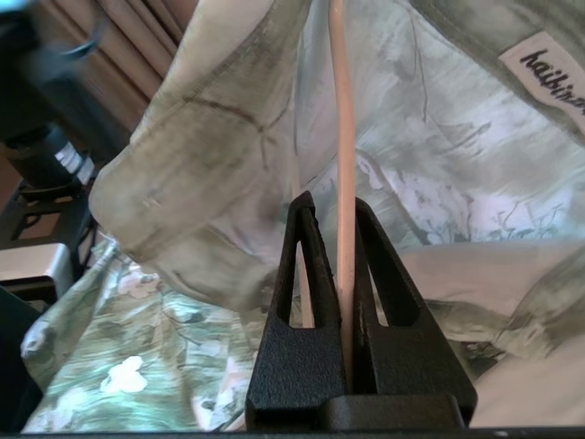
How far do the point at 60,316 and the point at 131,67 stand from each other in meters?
1.181

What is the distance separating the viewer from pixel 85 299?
40.1 centimetres

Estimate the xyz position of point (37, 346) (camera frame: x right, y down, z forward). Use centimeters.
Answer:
(-24.0, 12.0, 37.5)

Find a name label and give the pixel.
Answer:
[573, 92]

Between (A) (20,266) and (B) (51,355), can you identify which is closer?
(B) (51,355)

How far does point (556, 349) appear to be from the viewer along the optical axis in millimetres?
214

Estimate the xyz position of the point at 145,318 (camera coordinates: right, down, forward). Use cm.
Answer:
(-13.2, 8.9, 35.9)

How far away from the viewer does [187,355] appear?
30.7 cm

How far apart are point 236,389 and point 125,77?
1.398 metres

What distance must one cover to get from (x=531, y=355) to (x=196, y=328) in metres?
0.239

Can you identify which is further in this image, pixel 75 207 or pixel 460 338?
pixel 75 207

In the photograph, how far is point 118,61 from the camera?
1.328m

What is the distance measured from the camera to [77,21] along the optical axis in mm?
1207

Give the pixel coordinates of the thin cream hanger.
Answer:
(342, 152)

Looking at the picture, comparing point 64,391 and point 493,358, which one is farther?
point 64,391

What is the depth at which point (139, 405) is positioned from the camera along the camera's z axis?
0.990ft

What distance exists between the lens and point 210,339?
0.321 metres

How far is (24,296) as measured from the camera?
19.45 inches

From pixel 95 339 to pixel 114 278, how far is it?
0.066 meters
